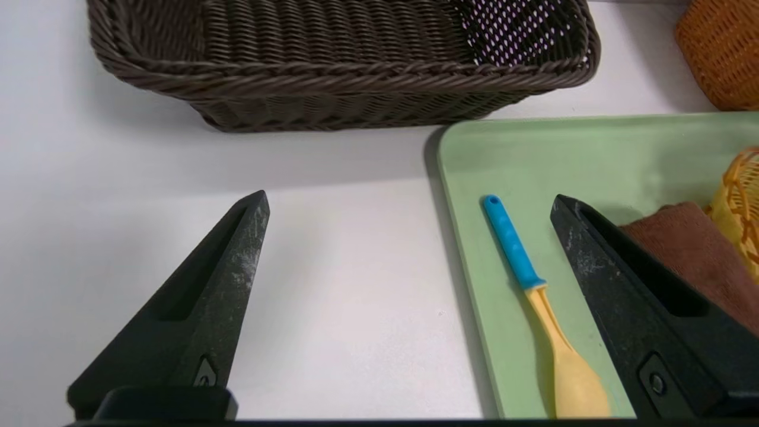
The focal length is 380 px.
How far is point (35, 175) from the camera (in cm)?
25.6
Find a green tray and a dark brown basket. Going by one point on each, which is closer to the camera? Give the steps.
Green tray: pixel (570, 147), depth ≈ 34.2 cm
Dark brown basket: pixel (332, 77), depth ≈ 20.3 cm
Comparison: 20.3 < 34.2
Closer: dark brown basket
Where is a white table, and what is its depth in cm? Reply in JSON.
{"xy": [332, 297], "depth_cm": 25.8}
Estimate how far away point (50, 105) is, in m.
0.277
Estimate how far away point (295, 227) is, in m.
0.273
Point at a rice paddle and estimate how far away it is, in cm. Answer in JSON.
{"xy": [533, 297], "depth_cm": 26.9}
